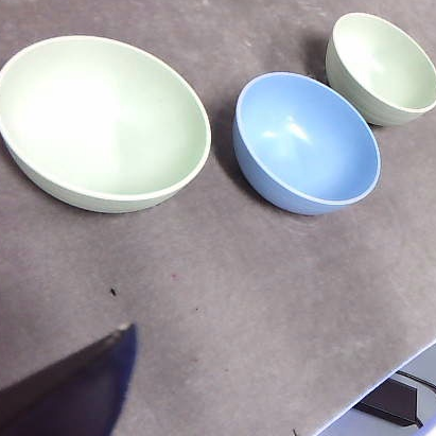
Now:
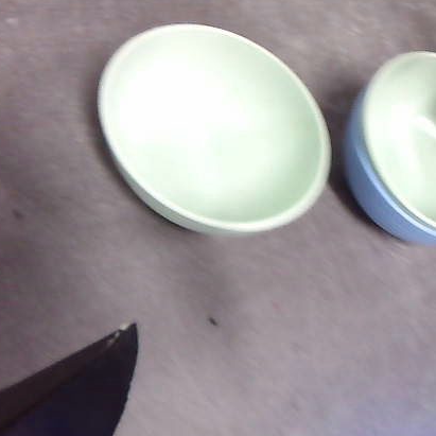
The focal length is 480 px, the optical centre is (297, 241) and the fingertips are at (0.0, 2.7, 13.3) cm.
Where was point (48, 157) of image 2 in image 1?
out of view
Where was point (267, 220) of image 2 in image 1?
[163, 190]
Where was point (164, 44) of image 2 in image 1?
[54, 52]
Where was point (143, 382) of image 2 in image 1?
[46, 347]
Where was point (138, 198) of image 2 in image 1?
[37, 187]
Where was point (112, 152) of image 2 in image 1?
[9, 147]
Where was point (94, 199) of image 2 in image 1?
out of view
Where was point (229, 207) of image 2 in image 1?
[127, 184]
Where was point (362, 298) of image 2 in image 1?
[258, 266]
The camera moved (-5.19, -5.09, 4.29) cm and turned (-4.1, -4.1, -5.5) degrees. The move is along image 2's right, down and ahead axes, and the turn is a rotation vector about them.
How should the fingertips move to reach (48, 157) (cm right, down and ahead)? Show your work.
Same point in image 1: out of view, so can't triangulate
Estimated depth: about 29.6 cm
Right of the camera: about -15.2 cm
Down from the camera: about -5.1 cm
From the fingertips = (right, down, depth) - fingertips = (-15.2, -5.1, 29.6) - (0.0, 2.7, 13.3) = (-15.2, -7.8, 16.3) cm
Between the fingers? no
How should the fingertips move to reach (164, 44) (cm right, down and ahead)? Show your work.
Same point in image 1: (54, 52)
Lens distortion: small
Without the rotation = (54, 52) rotated by (4.1, 4.1, 5.5) degrees = (109, -3)
Parallax in x = 109 - 164 = -55 px
Pixels from centre = 109 - 297 = -188 px
Depth = (focal length * move right - pixels from centre * move ahead) / parallax = (480 * (-5.19) - (-188) * 4.29) / (-55) = (-2491.2 - (-806.52)) / (-55) = -1684.68 / (-55) = 30.6 cm
Right of the camera: about -8.3 cm
Down from the camera: about -12.5 cm
From the fingertips = (right, down, depth) - fingertips = (-8.3, -12.5, 30.6) - (0.0, 2.7, 13.3) = (-8.3, -15.2, 17.3) cm
Between the fingers? no
